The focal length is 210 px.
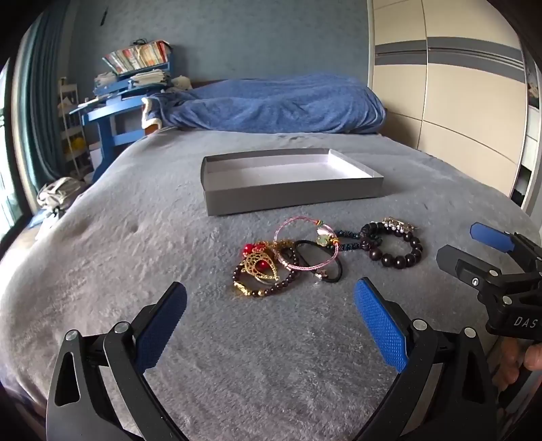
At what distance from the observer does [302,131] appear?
1.009 metres

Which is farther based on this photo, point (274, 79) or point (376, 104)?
point (274, 79)

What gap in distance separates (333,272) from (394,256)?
0.267ft

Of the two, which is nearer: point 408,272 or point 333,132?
point 408,272

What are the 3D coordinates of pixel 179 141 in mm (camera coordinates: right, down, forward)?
(-363, -327, 722)

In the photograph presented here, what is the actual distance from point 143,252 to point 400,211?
36.4 cm

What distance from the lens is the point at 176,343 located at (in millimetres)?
118

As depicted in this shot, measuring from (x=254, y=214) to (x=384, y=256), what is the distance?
168 mm

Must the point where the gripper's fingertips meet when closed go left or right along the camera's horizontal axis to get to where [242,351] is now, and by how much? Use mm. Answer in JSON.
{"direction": "left", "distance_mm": 19}

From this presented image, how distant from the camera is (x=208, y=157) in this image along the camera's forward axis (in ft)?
1.290

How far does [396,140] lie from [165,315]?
2.009m

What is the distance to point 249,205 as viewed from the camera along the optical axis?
0.269m

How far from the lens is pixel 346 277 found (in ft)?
0.588

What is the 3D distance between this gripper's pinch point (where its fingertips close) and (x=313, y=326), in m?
0.049

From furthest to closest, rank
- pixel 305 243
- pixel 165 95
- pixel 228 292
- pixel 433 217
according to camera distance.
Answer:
pixel 165 95 → pixel 433 217 → pixel 305 243 → pixel 228 292

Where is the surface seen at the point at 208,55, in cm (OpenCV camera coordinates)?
(-53.7, -145.7, 130.4)

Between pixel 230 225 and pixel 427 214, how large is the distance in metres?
0.321

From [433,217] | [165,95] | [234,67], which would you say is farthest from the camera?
[234,67]

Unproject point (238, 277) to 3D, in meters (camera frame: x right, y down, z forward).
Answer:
(-0.028, 0.046, 0.178)

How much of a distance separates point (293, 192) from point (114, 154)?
2.003 metres

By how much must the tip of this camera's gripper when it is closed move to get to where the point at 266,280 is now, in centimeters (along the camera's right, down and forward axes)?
(-0.4, 1.4, 4.7)

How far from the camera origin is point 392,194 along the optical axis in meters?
0.346

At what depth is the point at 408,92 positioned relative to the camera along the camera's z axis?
1209 millimetres

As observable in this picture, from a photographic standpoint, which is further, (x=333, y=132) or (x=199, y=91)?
(x=199, y=91)

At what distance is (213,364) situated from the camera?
108 millimetres

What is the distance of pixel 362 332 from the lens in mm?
126

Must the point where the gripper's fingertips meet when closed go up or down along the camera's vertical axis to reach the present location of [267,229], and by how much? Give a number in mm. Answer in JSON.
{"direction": "up", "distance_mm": 29}
